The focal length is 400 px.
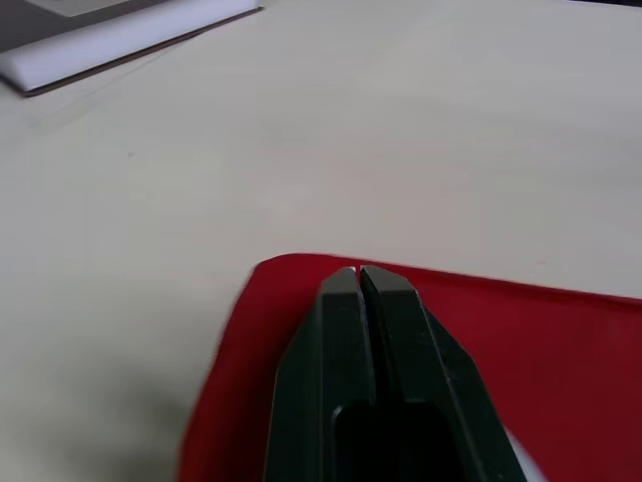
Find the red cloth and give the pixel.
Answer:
(562, 340)

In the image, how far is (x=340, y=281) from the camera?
8.1 cm

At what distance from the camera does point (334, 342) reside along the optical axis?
64 millimetres

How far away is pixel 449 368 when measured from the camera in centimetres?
6.2
